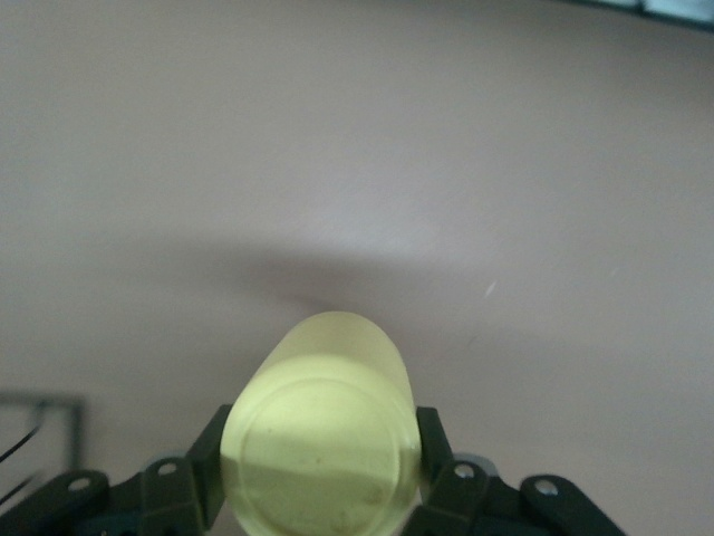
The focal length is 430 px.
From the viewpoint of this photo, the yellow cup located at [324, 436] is 12.3 centimeters away.
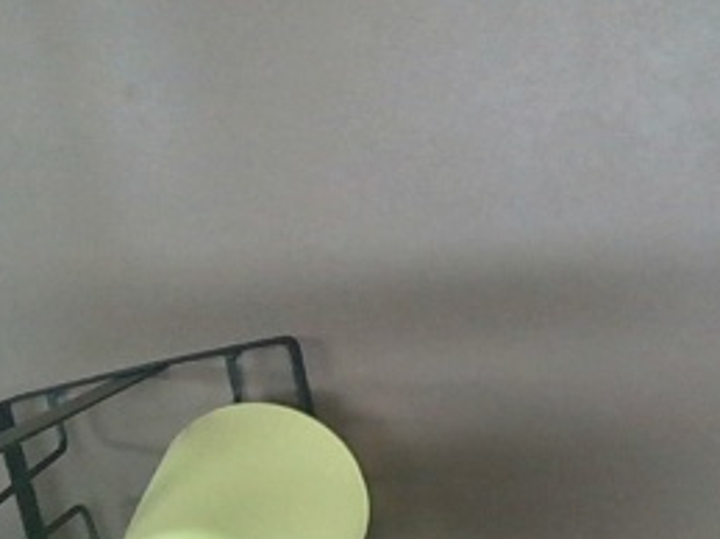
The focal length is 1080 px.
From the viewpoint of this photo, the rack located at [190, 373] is 46.0 centimeters away.
